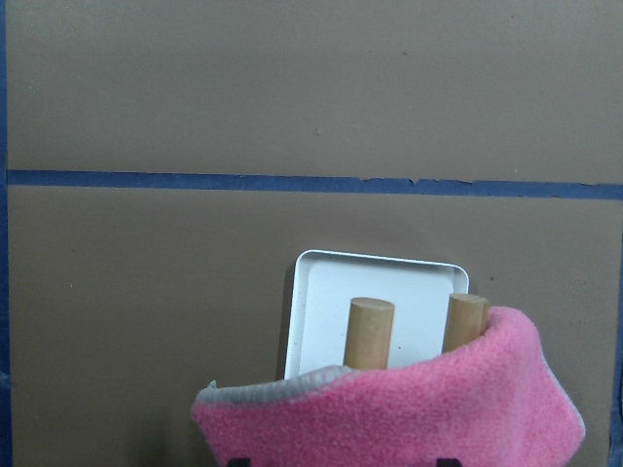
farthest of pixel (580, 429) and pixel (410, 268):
pixel (410, 268)
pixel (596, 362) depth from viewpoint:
28 cm
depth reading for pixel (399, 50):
28 cm
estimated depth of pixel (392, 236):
28 cm
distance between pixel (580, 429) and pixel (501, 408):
5 cm
